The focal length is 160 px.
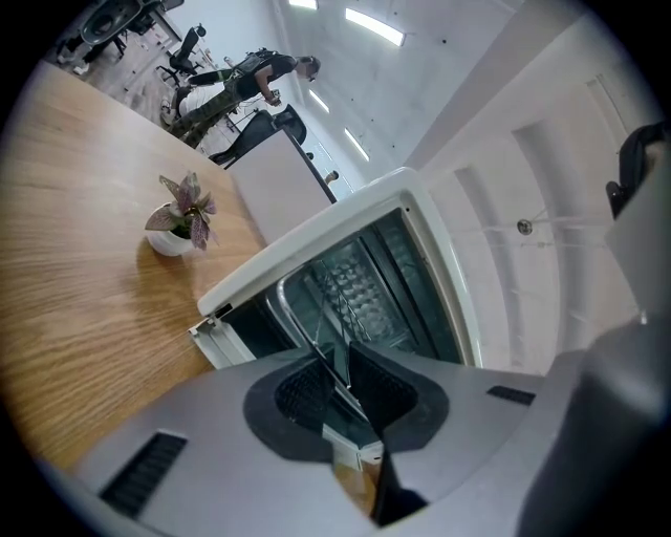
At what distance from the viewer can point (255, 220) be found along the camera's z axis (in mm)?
447

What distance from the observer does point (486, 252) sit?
2.555m

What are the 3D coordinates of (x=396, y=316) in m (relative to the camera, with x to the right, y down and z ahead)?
(0.152, 0.133, 0.393)

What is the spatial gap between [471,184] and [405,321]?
3213 mm

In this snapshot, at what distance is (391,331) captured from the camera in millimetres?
400

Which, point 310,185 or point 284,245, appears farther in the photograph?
point 310,185

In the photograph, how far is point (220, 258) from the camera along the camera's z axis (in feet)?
0.763

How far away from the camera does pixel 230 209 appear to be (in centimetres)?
33.7

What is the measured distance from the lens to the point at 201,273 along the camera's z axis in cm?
18.0

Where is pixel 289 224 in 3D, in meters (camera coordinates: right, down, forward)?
(-0.145, -0.121, 0.447)

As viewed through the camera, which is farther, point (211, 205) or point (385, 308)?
point (385, 308)

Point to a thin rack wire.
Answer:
[305,331]

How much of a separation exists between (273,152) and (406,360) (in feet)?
1.992

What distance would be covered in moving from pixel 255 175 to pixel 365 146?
432.1 centimetres

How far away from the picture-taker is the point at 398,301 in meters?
0.354

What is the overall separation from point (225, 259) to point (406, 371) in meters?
0.301

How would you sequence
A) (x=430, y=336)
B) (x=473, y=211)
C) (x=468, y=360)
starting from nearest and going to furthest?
(x=468, y=360), (x=430, y=336), (x=473, y=211)

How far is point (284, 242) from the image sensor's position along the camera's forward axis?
4.80 inches
